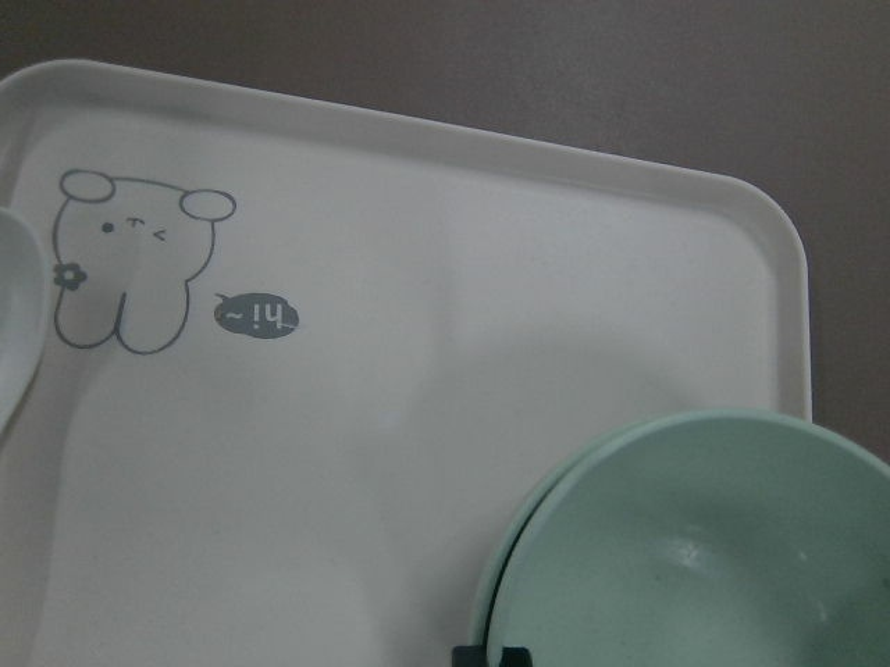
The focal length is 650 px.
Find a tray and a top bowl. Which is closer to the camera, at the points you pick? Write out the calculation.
Tray: pixel (344, 323), depth ≈ 23.0 cm
Top bowl: pixel (709, 538), depth ≈ 20.5 cm
Compare the depths: 20.5 < 23.0
Closer to the camera: top bowl
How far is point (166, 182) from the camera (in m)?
0.232
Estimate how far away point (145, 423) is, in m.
0.212
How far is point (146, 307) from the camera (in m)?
0.220
